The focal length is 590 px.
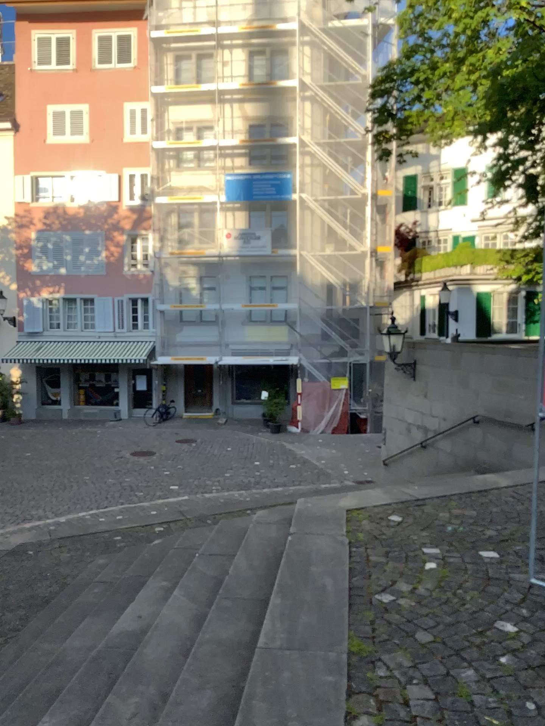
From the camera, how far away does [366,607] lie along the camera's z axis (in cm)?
270

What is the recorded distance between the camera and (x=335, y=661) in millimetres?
2219

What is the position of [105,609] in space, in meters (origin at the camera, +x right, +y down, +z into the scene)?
(-1.08, 1.66, 3.86)

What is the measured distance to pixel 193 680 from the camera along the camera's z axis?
236 cm

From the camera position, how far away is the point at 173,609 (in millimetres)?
3305

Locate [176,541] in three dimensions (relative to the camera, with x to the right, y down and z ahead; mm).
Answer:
(-781, 1531, 4859)

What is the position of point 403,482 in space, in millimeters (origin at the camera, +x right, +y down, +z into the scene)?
(1081, 1043, 4863)

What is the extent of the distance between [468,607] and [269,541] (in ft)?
4.84

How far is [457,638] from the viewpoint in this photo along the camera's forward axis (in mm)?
2469

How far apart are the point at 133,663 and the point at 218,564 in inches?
41.4

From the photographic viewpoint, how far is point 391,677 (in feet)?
7.14

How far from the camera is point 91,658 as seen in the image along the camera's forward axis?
3.12 meters

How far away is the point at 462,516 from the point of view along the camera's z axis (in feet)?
12.9

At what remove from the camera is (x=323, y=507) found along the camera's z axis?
4242 mm
